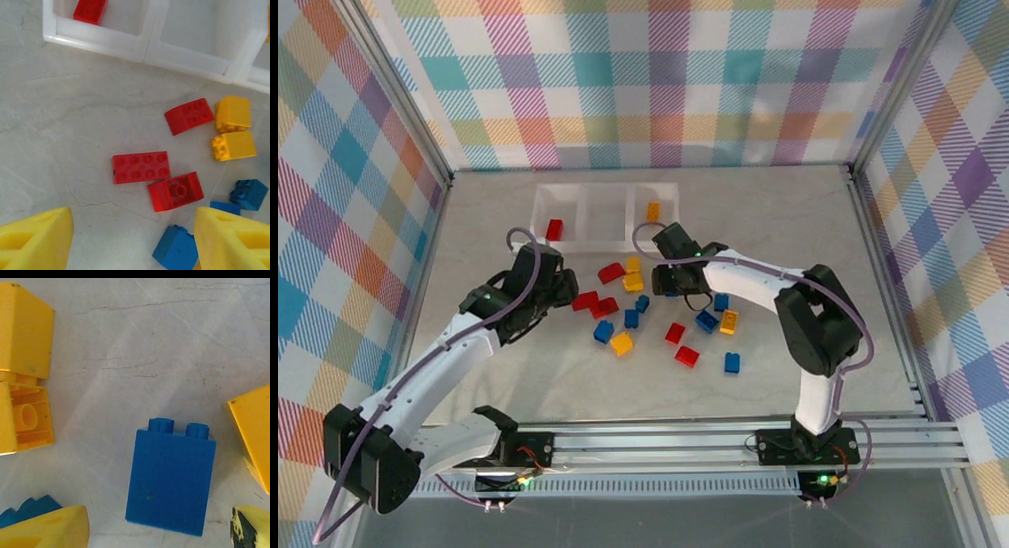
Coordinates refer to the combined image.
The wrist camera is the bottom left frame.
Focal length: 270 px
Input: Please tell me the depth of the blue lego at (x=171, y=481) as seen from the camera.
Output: Approximately 10.4cm.
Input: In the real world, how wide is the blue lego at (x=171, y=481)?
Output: I'd say 3.1cm.
